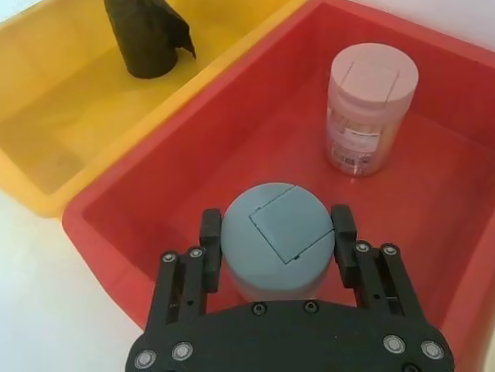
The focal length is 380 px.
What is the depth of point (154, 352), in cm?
10.1
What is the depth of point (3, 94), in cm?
30.8
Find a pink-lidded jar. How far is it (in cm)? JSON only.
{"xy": [369, 104], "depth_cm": 21.0}
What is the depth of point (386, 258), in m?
0.146
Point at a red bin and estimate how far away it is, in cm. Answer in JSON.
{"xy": [241, 100], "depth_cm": 25.9}
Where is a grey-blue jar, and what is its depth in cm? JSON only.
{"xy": [274, 247], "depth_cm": 15.7}
